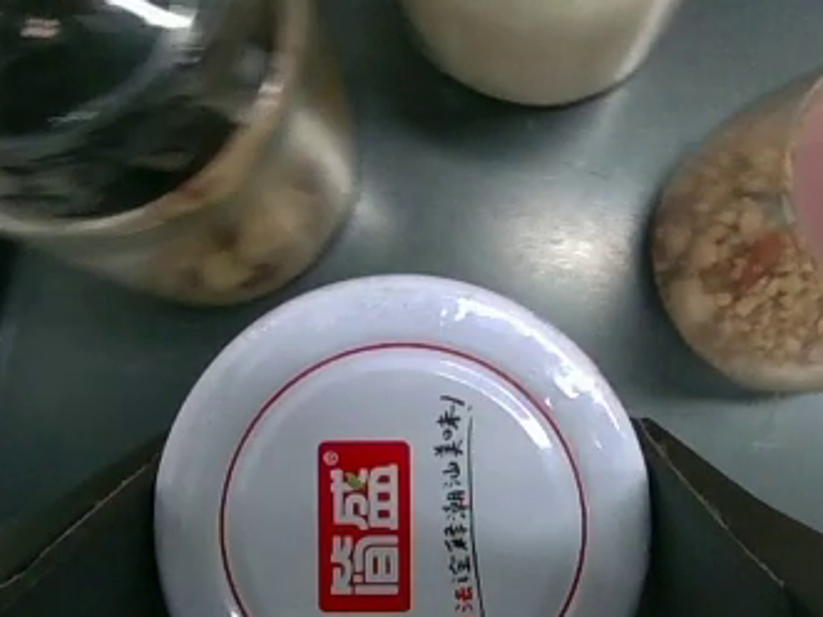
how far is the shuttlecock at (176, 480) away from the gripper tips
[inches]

Can't see any shuttlecock

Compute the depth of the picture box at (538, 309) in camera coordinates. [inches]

Picture box not found

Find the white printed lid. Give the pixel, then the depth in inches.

(404, 521), 4.6 inches

